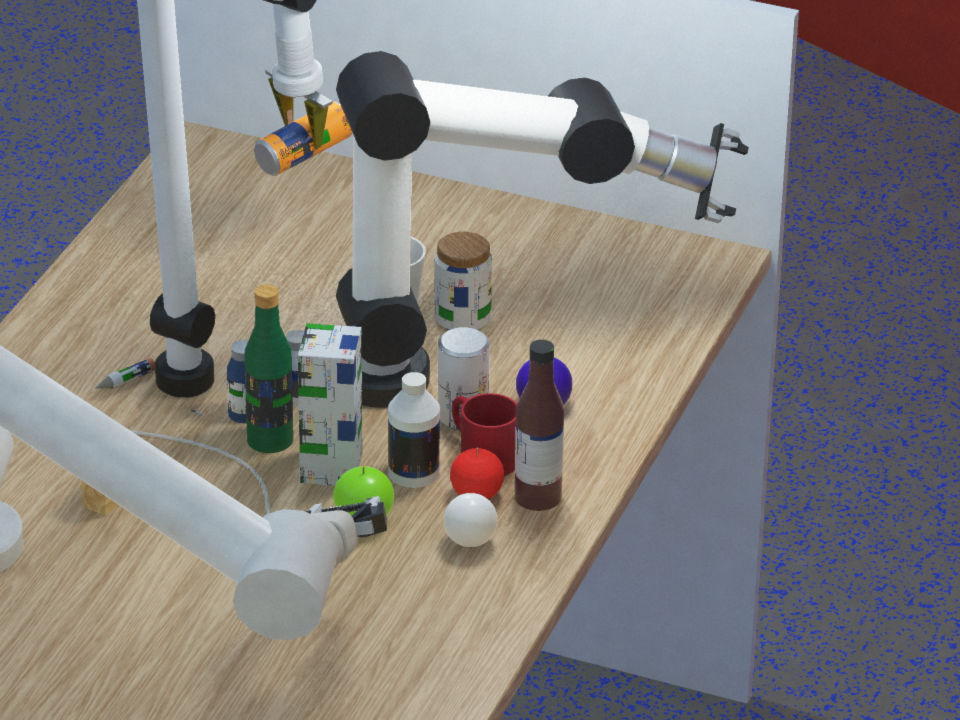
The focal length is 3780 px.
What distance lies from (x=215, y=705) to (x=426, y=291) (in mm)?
904

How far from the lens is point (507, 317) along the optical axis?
5.108m

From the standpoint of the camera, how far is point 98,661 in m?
4.505

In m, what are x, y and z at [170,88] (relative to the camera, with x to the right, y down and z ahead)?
(-0.382, -0.335, 4.673)

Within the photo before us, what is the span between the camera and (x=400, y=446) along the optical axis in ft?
15.622

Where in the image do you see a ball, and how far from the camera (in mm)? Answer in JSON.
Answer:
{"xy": [470, 520], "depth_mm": 4651}

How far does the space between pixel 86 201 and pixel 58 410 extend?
2.510 metres

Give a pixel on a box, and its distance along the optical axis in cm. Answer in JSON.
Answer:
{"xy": [329, 402], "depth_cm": 472.0}

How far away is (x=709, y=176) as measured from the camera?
490.1 centimetres

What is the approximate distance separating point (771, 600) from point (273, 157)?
4.392 feet

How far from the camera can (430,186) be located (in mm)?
5376

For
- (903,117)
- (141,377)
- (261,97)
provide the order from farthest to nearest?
(903,117)
(261,97)
(141,377)

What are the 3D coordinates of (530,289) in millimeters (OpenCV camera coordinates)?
(69, -96, 5164)

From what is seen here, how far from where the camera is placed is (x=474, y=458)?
4.741 m

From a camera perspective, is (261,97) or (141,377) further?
(261,97)

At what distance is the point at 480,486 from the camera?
4.734m

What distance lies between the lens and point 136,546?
4.688 m

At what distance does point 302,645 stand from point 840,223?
8.224ft

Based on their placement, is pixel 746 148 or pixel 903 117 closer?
pixel 746 148
